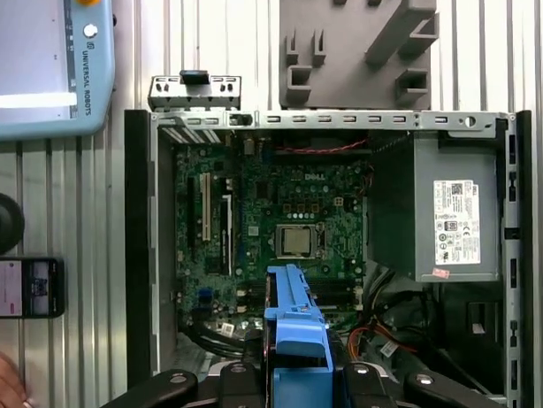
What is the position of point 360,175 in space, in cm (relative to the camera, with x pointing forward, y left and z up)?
(46.0, -11.7, 3.7)

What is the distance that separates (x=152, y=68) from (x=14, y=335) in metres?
0.403

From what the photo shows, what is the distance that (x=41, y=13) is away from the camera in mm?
434

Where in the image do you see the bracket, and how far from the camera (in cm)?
[297,318], 14.0 cm

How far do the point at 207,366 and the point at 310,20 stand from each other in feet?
1.499

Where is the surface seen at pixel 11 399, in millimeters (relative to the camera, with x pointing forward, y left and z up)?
(434, 326, -245)

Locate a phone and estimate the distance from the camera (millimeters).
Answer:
(24, 287), 450 millimeters

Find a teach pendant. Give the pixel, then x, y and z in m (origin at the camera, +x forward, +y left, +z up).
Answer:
[42,60], at (0.433, 0.286, 0.179)

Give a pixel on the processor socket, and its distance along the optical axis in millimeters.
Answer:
(297, 242), 450 millimeters

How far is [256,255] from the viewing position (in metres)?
0.454

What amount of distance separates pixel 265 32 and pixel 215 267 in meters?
0.324

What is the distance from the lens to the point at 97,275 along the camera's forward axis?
0.466 metres

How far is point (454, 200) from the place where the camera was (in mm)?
320

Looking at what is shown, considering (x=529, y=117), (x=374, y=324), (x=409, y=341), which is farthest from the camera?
(x=409, y=341)

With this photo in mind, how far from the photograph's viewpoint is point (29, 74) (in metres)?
0.434

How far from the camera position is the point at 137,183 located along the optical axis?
29.8 cm

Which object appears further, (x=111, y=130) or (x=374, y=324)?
(x=111, y=130)

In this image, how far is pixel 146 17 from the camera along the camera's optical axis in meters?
0.473

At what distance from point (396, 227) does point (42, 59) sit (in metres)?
0.470

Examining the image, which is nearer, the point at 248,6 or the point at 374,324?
the point at 374,324

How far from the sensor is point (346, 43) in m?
0.470
